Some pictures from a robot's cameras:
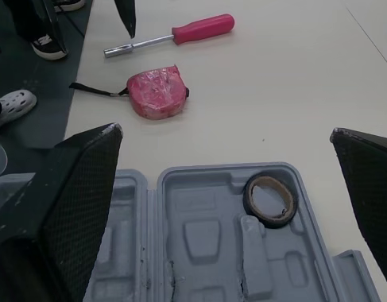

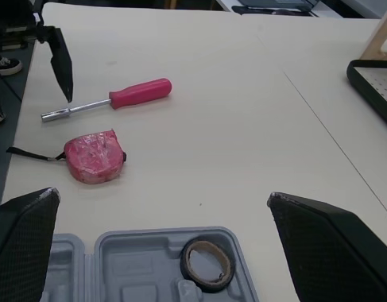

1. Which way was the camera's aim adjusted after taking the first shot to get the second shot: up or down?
up
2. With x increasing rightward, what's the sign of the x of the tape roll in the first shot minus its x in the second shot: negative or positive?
positive
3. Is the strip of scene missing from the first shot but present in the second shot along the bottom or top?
top
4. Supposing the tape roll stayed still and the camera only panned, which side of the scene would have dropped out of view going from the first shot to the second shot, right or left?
left
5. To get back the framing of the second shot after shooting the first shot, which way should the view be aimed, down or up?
up
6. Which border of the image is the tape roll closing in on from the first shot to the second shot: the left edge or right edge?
left edge
